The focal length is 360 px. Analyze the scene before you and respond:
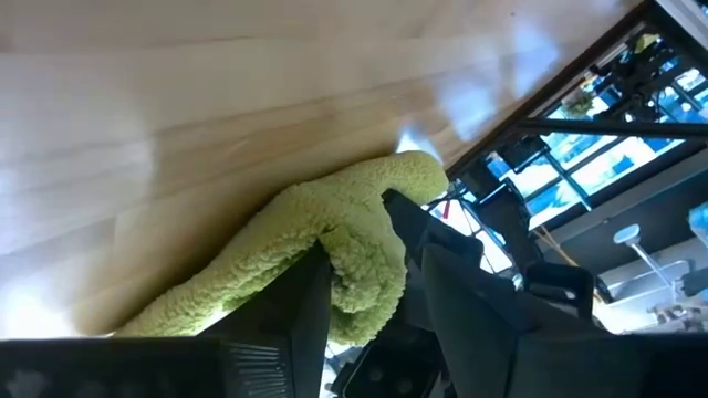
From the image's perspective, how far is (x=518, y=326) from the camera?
0.06 meters

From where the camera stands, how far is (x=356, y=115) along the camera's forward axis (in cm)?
12.4

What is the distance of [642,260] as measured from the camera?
2779 mm

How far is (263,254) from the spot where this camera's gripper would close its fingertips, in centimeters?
3.9

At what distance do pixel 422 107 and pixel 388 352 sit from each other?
14.1 centimetres

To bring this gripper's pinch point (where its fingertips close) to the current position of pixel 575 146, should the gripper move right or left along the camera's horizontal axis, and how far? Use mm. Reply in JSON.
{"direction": "right", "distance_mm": 1647}

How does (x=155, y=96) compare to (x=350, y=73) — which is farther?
(x=350, y=73)

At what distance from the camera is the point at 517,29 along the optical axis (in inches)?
6.23

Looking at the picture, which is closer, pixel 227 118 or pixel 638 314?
pixel 227 118

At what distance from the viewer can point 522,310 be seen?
0.07 meters

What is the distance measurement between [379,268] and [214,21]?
78 millimetres

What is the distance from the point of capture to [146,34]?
49 millimetres

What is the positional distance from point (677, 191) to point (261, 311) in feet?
11.63

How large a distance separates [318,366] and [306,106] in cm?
6.5

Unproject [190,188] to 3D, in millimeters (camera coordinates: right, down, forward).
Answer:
(-42, -3, 94)

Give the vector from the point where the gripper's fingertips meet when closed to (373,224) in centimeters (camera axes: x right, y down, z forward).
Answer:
(-0.4, -1.1, 0.7)

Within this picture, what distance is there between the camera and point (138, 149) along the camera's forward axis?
6.8 centimetres

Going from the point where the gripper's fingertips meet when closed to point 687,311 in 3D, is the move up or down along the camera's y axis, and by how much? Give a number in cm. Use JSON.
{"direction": "down", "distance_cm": 79.7}

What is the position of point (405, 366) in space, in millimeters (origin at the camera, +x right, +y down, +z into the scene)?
(30, 97, 210)

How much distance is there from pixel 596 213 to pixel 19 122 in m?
3.46

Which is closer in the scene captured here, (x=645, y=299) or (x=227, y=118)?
(x=227, y=118)

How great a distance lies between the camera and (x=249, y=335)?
56 millimetres

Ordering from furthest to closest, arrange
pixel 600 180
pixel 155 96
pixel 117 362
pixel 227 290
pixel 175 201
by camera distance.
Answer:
pixel 600 180 → pixel 227 290 → pixel 175 201 → pixel 155 96 → pixel 117 362

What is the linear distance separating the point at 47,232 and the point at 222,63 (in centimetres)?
5.0

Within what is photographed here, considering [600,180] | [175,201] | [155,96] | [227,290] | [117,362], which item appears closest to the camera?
[117,362]

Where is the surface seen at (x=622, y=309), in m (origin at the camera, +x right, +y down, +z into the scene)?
(2.137, 0.865, 2.831)

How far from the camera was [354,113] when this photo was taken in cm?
12.1
